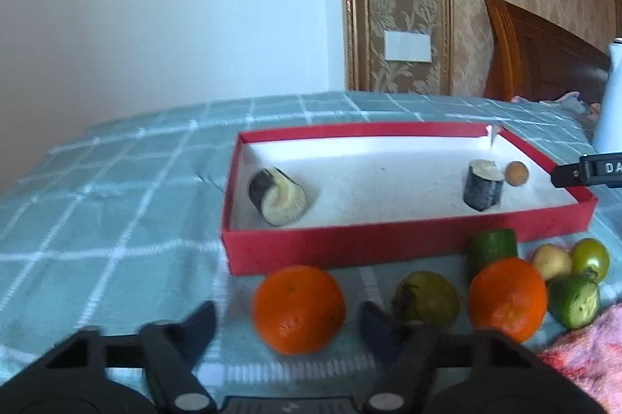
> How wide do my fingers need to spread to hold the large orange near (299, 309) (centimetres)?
4.3 centimetres
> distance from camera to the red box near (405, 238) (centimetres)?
19.0 centimetres
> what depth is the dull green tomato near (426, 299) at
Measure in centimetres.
14.2 centimetres
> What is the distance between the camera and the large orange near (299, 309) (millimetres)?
138 millimetres
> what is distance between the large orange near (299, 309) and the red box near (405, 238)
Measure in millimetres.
88 millimetres
